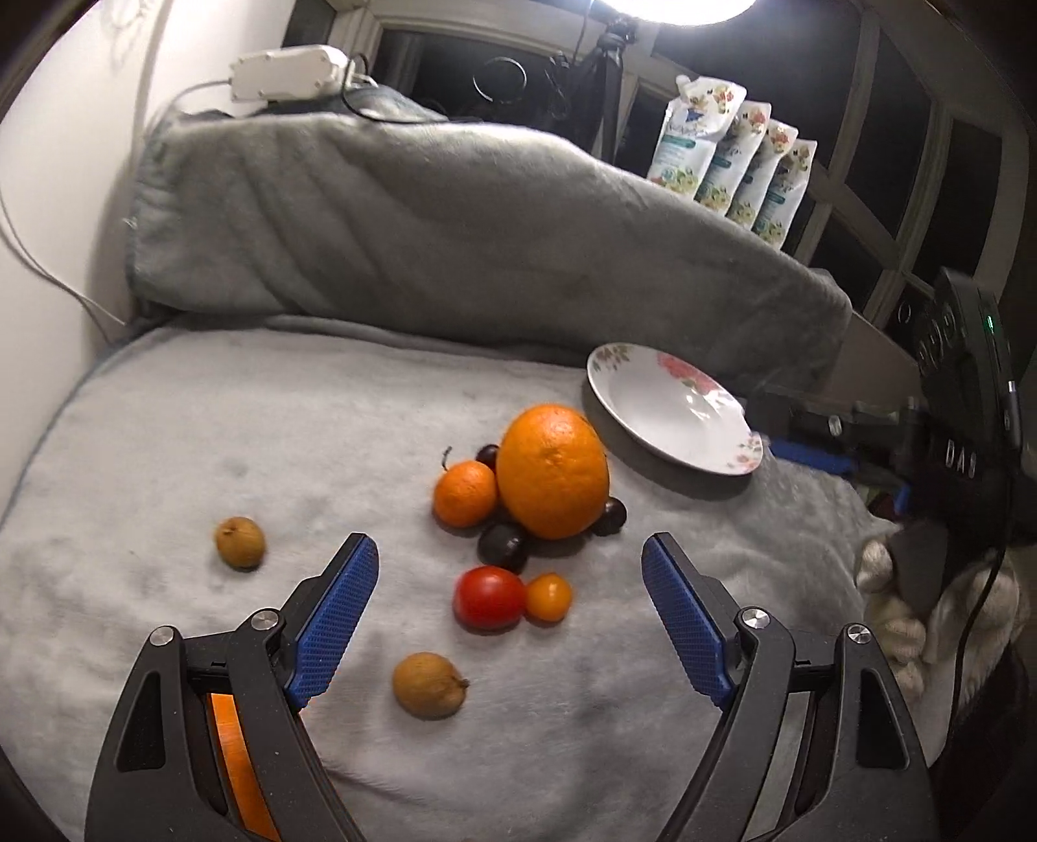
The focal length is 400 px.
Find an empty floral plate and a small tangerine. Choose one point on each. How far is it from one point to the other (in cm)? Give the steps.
Empty floral plate: pixel (674, 409), depth ≈ 36.4 cm
Small tangerine: pixel (465, 495), depth ≈ 19.8 cm
Offset in the image plane ≈ 18.9 cm
Depth offset = 36.4 − 19.8 = 16.6 cm
Distance = √(offset in the image plane² + depth offset²) = √(18.9² + 16.6²) = 25.2 cm
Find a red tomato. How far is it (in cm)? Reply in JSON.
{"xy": [487, 595], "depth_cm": 16.1}
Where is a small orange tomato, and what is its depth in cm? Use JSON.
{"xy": [549, 595], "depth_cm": 17.4}
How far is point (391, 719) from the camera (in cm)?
12.5
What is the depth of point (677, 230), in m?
0.303
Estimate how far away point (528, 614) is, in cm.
18.2
